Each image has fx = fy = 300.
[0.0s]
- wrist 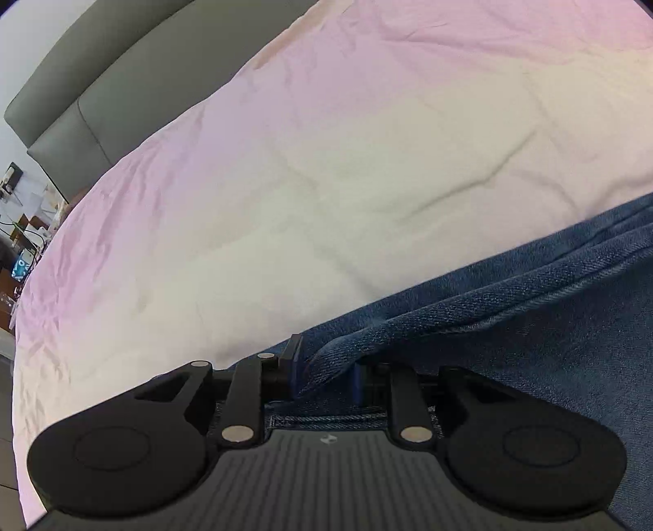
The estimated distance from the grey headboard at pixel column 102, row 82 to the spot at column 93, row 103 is 3.1in.
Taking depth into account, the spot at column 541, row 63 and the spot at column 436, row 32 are 7.7in apart.
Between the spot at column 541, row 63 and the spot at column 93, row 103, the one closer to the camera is the spot at column 541, row 63.
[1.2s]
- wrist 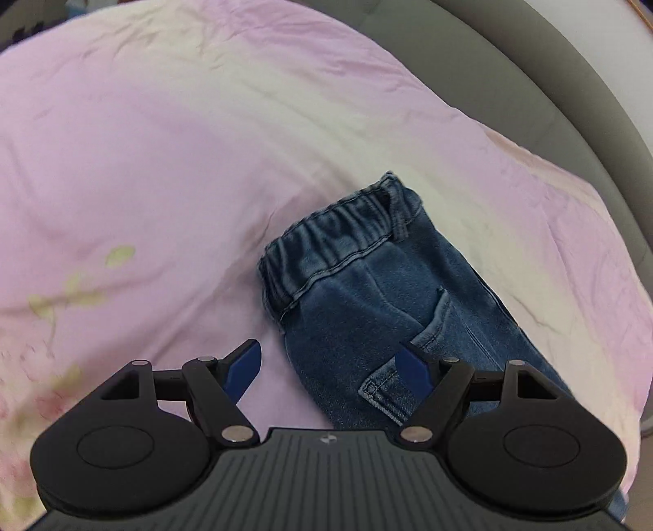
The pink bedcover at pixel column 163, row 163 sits 10.2in from the camera.
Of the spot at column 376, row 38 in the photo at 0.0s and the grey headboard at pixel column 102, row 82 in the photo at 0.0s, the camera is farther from the grey headboard at pixel column 102, row 82 in the photo at 0.0s.
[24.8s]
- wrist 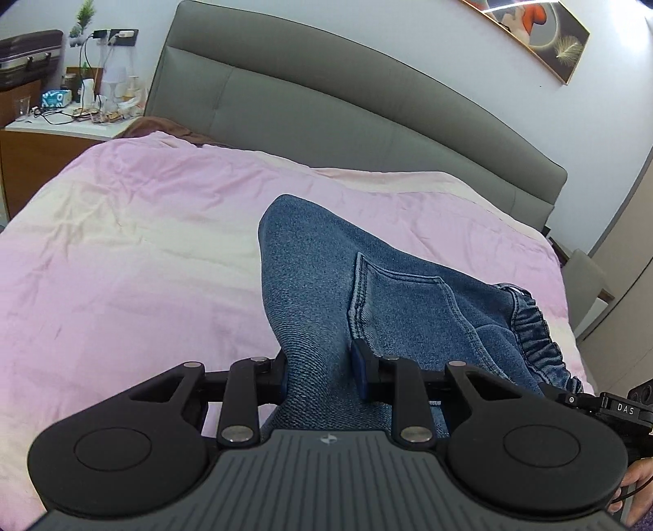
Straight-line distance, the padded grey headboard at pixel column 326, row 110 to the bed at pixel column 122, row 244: 34.7in.
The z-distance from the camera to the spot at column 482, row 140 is 44.4in.
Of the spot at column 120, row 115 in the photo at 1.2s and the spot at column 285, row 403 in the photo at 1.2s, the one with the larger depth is the spot at column 120, row 115 in the photo at 1.2s.
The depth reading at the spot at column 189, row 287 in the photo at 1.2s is 8.5in.
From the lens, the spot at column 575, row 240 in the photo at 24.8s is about 60.0in away.
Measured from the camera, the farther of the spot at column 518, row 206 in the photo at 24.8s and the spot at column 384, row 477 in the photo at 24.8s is the spot at column 518, row 206 in the photo at 24.8s.
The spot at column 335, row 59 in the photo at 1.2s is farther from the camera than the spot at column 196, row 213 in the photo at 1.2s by 9.7in.
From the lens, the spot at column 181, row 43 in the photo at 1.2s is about 13.8in away.
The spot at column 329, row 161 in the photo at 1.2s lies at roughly 14.3in from the camera.
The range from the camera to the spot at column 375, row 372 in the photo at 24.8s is 4.3in.
